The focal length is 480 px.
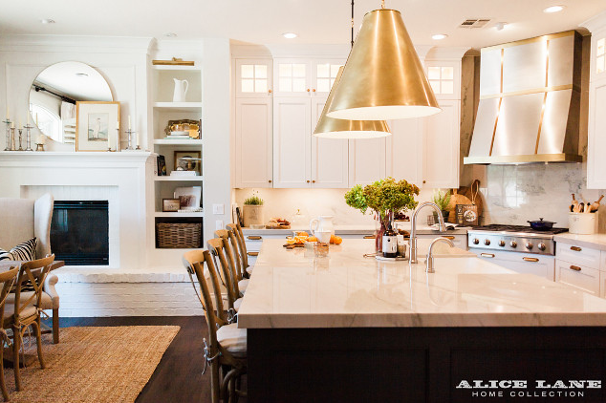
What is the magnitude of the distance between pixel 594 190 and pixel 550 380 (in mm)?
3660

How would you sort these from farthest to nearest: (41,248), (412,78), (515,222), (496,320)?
(515,222) > (41,248) > (412,78) > (496,320)

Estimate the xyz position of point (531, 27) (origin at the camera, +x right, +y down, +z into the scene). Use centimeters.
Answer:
(216, -165, 450)

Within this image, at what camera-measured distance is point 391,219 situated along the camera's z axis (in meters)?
2.98

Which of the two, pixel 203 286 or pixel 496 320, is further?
pixel 203 286

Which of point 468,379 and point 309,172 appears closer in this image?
point 468,379

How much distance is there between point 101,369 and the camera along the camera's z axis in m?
3.40

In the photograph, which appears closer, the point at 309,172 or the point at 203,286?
the point at 203,286

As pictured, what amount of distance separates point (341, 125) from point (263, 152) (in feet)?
8.46

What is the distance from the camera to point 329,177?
17.3ft

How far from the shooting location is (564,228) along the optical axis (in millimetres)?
4829

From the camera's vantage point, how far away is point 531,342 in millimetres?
1664

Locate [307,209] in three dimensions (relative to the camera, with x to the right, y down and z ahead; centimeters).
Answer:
(5, 10, 562)

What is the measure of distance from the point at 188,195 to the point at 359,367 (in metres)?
3.99

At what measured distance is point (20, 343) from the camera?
3394 mm

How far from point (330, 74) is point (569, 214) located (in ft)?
9.41

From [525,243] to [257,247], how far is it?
2613mm

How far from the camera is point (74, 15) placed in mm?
4284

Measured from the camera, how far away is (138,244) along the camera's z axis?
5.05 meters

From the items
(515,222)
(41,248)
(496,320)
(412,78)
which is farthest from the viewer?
(515,222)

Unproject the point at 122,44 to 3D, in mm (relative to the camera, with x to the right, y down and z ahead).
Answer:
(-1887, -1647, 4984)

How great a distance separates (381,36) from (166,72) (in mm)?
3937

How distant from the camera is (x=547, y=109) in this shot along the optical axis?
182 inches
